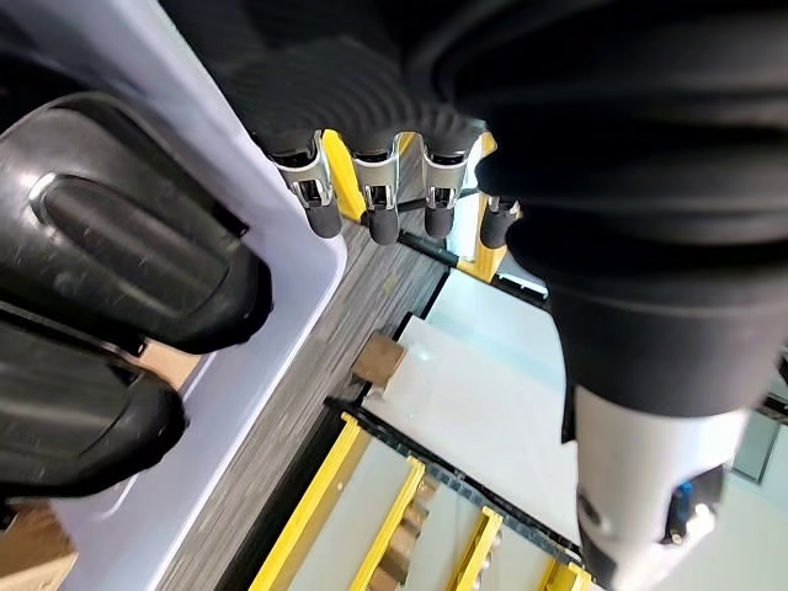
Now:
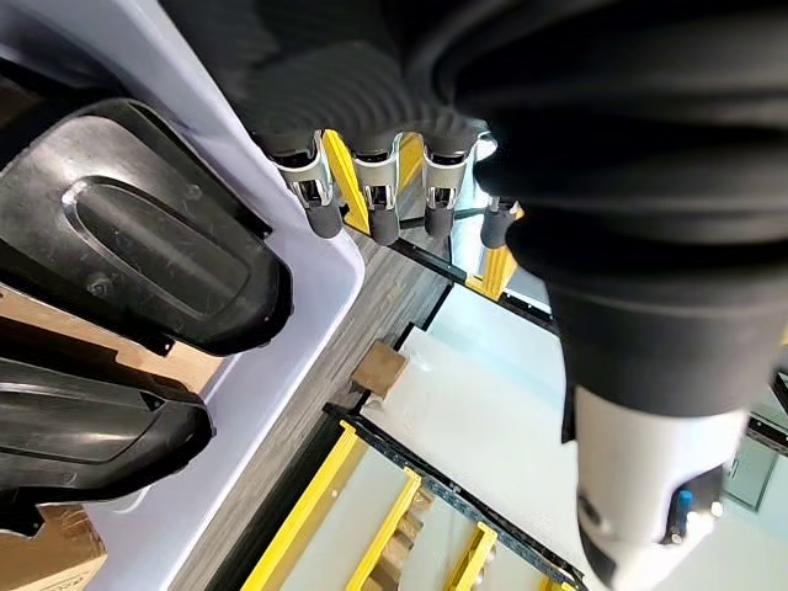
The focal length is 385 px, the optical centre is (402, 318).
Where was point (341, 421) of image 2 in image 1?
[343, 414]
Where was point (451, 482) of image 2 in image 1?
[455, 469]
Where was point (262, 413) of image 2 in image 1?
[242, 404]
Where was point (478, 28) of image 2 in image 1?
on the gripper
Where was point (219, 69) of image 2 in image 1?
on the gripper
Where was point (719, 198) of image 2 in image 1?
on the gripper
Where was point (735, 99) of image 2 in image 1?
on the gripper
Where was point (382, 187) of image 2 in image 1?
on the gripper
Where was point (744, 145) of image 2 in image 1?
on the gripper
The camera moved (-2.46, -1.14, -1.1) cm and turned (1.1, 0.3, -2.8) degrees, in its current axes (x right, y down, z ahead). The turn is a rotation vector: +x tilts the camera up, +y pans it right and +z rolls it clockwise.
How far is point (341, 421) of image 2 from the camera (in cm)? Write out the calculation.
Same point in image 1: (343, 414)
Lens distortion: small
Without the rotation = (343, 414) rotated by (-1.1, -0.3, 2.8) degrees = (336, 419)
Parallax in x = 336 - 341 = -5 px, too small to triangulate
Depth ≈ 174.0 cm
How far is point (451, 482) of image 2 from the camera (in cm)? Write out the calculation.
Same point in image 1: (455, 469)
Lens distortion: small
Without the rotation = (455, 469) rotated by (-1.1, -0.3, 2.8) degrees = (446, 480)
Parallax in x = 446 - 451 = -5 px, too small to triangulate
Depth ≈ 184.7 cm
